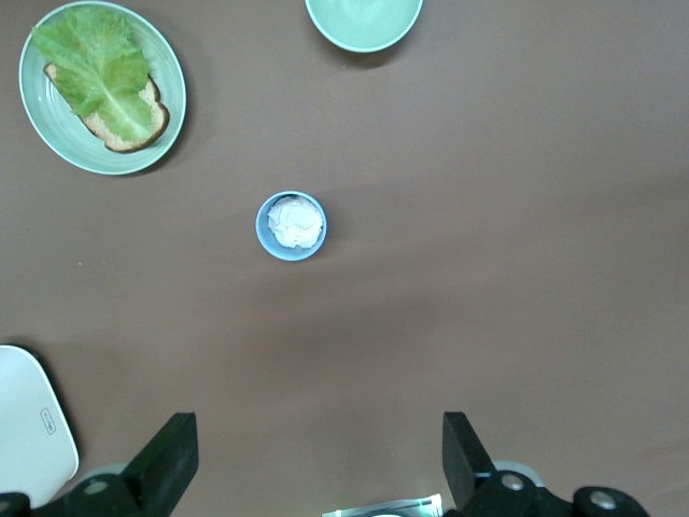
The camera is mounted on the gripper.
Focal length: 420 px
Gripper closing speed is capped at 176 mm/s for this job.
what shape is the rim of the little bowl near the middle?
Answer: Round
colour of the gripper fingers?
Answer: Black
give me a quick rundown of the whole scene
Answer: A brown-grey tabletop seen from above, with a lettuce-topped slice of bread on a pale green dish at the upper left and another pale green dish cut off at the top. A small blue bowl with something white in it sits near the middle. A white rounded object is at the left edge, and two dark gripper fingers and a shiny clear-looking item show along the bottom.
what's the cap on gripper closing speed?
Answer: 176 mm/s
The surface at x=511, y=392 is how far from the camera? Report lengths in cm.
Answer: 63.3
